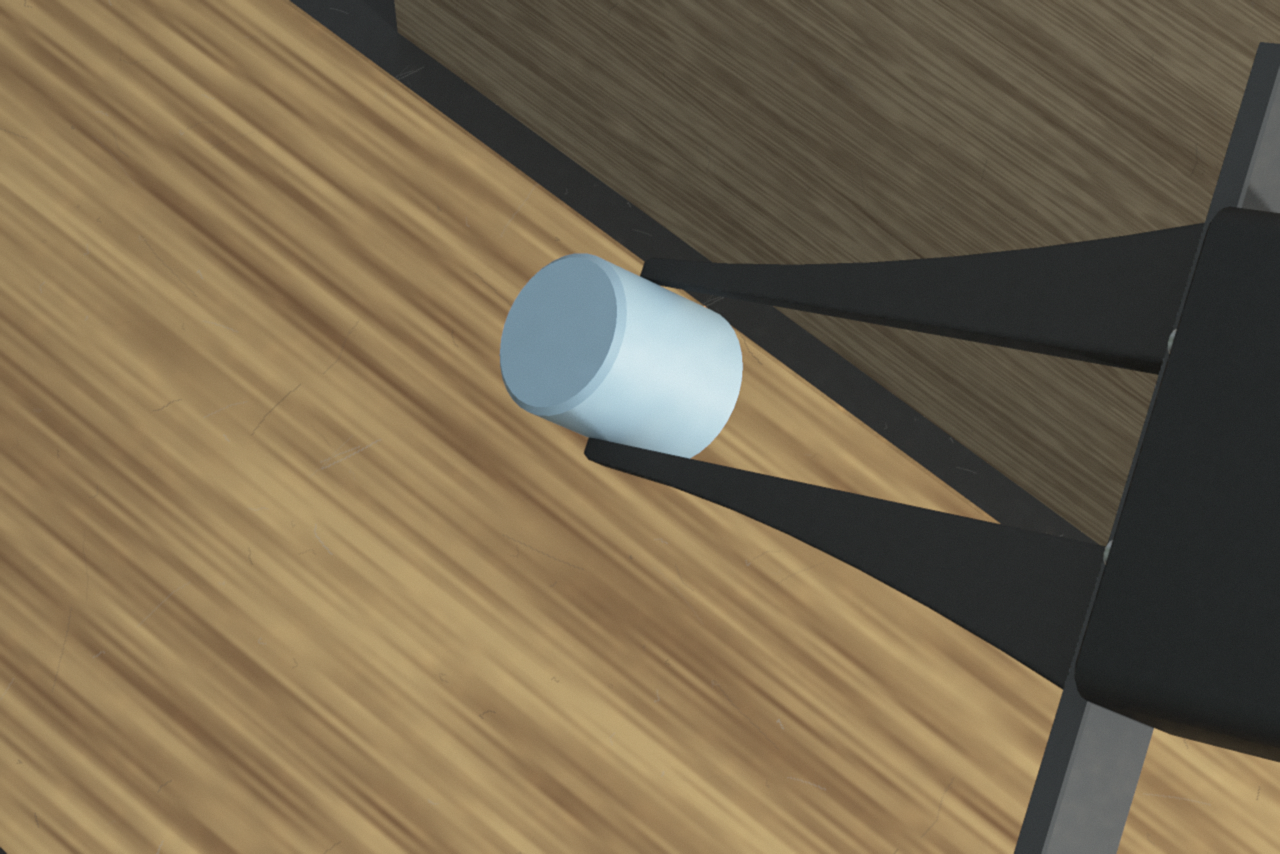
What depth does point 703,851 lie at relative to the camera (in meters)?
0.869

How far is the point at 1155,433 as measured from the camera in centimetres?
59.0

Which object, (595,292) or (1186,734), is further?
(595,292)

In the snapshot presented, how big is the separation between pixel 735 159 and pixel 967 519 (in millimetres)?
1002

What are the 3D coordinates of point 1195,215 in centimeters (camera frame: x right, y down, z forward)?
(19.9, -7.6, 139.5)

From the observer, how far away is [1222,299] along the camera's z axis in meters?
0.589

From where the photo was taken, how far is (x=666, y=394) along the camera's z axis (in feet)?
2.241

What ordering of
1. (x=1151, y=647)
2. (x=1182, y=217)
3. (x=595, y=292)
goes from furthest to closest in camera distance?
(x=1182, y=217)
(x=595, y=292)
(x=1151, y=647)

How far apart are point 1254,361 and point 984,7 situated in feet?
2.710

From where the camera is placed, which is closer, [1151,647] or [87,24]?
[1151,647]

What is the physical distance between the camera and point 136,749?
88.3 centimetres

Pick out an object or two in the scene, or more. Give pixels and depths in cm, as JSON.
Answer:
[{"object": "cylinder", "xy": [620, 357], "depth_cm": 67.3}]

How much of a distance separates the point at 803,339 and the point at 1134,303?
1.071 m

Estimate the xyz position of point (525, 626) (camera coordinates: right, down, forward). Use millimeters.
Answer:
(-26, 46, 897)

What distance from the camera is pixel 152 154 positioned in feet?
3.154

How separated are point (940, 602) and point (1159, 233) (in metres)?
0.068

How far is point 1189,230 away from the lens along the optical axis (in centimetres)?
61.0

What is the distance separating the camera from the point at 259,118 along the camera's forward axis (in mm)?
966
